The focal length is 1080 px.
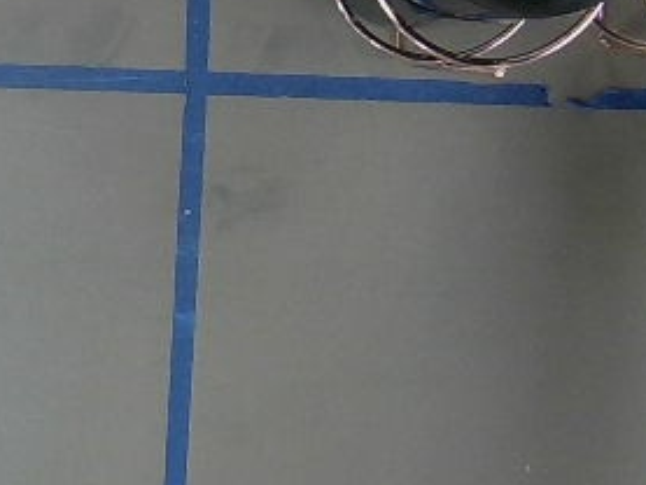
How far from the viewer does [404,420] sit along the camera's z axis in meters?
0.504

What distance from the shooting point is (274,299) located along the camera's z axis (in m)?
0.482

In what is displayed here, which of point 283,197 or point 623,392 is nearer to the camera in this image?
point 283,197

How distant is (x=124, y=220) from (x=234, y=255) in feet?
0.166

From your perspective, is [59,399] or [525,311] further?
[525,311]

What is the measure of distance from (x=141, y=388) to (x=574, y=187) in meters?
0.212

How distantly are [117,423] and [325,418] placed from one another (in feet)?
0.308

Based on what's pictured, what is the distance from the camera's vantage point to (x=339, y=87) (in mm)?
468

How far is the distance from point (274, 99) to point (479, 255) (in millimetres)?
116

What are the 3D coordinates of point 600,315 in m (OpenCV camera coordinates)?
(0.124, 0.033, 0.511)

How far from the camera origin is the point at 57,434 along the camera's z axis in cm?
47.6

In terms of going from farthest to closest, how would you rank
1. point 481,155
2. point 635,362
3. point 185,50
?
point 635,362 → point 481,155 → point 185,50

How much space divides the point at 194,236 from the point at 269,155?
4.8 cm

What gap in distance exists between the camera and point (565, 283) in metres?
0.505

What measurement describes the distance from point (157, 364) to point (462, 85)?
182mm

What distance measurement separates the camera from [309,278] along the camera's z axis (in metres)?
0.483

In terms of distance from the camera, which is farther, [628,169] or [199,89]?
[628,169]

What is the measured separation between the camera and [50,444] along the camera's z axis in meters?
0.476

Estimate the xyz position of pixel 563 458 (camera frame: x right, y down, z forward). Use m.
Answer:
(0.109, 0.099, 0.522)

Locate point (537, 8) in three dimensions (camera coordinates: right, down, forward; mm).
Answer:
(60, -67, 316)

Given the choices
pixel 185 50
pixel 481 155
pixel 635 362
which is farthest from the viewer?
pixel 635 362

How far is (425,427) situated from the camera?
19.96 inches

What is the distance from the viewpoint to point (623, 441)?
1.726 ft
